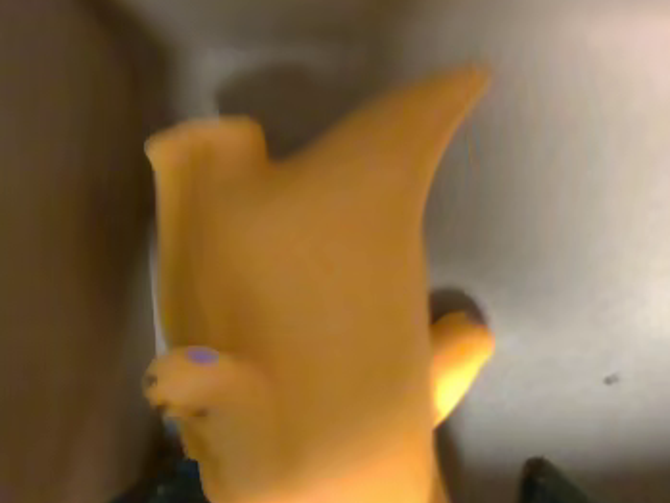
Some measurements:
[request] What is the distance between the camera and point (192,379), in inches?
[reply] Estimated at 4.1in.
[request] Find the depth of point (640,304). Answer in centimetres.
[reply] About 17.8cm from the camera.
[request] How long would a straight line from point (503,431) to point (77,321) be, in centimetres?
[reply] It's about 11.8cm.
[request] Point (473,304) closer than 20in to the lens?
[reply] Yes.
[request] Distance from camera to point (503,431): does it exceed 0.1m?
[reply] Yes.
